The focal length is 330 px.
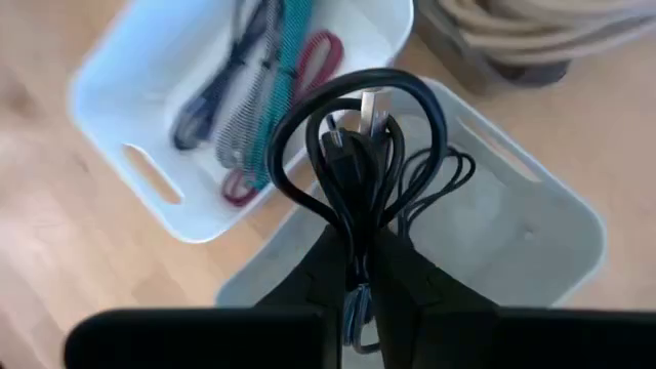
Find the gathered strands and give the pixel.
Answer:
(355,231)

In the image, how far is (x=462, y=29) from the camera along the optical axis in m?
0.194

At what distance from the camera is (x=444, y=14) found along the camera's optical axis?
0.630 feet

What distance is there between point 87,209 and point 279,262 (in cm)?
20.0

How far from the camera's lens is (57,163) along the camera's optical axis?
32.6cm

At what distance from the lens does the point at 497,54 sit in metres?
0.188

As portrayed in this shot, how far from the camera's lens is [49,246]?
33.5 centimetres

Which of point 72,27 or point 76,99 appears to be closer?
point 76,99

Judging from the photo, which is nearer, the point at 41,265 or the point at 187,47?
the point at 187,47

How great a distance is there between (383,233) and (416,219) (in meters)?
0.169

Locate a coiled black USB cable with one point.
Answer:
(358, 133)

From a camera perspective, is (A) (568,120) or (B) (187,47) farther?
(B) (187,47)

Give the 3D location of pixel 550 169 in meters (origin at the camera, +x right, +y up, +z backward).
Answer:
(0.163, 0.010, -0.240)

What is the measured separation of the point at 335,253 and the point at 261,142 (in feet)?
0.619

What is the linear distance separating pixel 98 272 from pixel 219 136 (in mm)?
192

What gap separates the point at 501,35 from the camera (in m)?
0.188

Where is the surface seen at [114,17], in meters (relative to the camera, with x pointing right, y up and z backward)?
(-0.192, 0.151, -0.301)

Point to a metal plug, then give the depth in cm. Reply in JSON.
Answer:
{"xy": [371, 111], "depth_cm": 9.8}

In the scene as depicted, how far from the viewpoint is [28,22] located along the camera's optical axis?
1.049 feet

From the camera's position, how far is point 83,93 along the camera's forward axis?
0.225m
